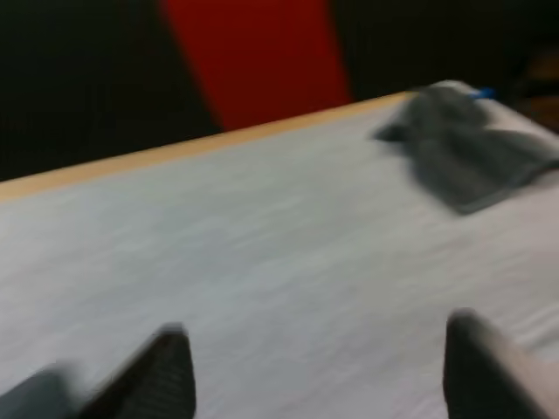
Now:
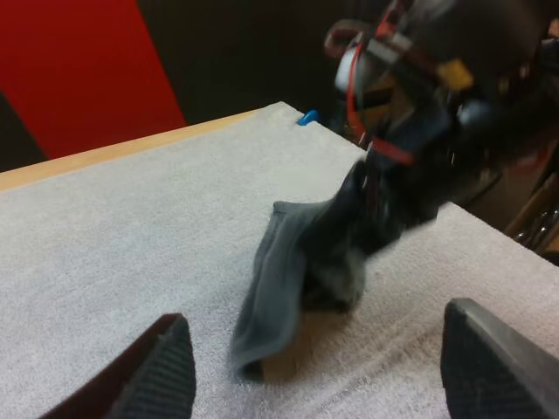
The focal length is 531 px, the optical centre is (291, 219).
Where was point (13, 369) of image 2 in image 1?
[186, 300]
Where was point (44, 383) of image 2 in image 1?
[210, 314]
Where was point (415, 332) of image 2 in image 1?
out of view
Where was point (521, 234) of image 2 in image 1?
out of view
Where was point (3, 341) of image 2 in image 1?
[179, 277]
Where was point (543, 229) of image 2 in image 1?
out of view
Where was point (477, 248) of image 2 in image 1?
out of view
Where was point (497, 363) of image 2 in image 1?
on the gripper
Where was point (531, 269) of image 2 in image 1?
out of view
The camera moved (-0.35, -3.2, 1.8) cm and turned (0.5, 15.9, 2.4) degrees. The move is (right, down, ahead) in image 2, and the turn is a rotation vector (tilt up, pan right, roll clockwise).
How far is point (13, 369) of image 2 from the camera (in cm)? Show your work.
In image 1: (186, 300)
Lens distortion: small
Corrected for the turn = (186, 300) rotated by (-0.5, -15.9, -2.4) degrees = (23, 321)
Disparity in y = 321 - 369 = -48 px
Pixels from centre = 321 - 219 = 102 px
Depth = (focal length · move down - pixels from centre · move ahead) / disparity = (531 · (-3.2) - 102 · 1.8) / (-48) = (-1699.2 - 183.6) / (-48) = -1882.8 / (-48) = 39.2 cm
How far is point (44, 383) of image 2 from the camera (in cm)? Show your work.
In image 1: (210, 314)
Lens distortion: small
Corrected for the turn = (210, 314) rotated by (-0.5, -15.9, -2.4) degrees = (53, 334)
Disparity in y = 334 - 383 = -49 px
Pixels from centre = 334 - 219 = 115 px
Depth = (focal length · move down - pixels from centre · move ahead) / disparity = (531 · (-3.2) - 115 · 1.8) / (-49) = (-1699.2 - 207) / (-49) = -1906.2 / (-49) = 38.9 cm
